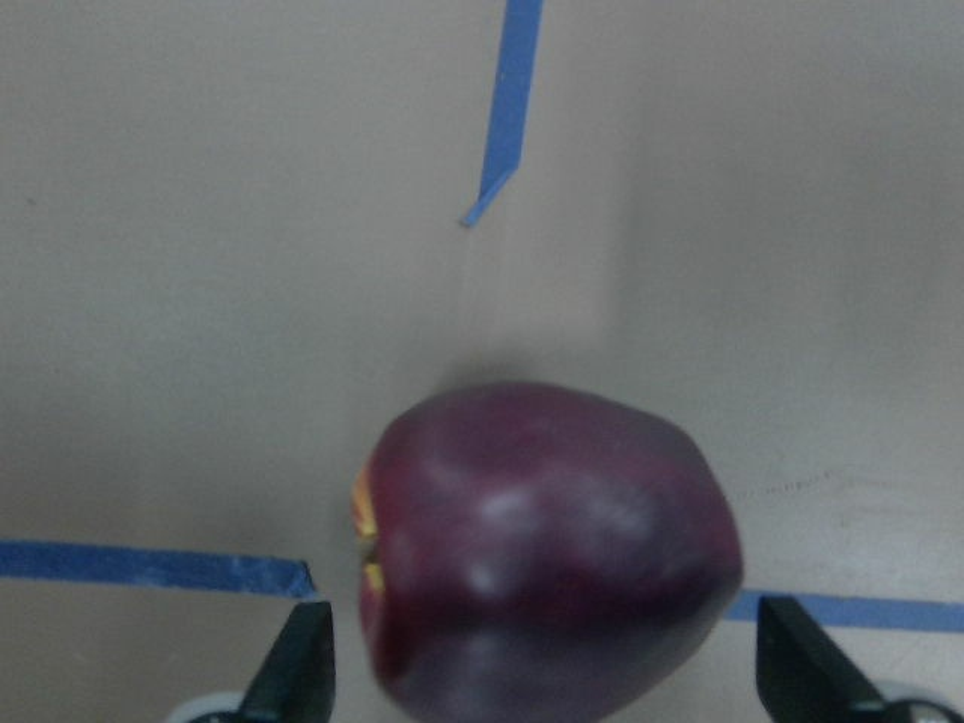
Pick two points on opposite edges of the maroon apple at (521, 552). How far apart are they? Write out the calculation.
True span: about 8.7 cm
Edge pixels: (371, 552), (740, 552)
Span in pixels = 740 - 371 = 369 px
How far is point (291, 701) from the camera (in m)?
0.118
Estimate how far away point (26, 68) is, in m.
0.169
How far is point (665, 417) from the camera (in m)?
0.204
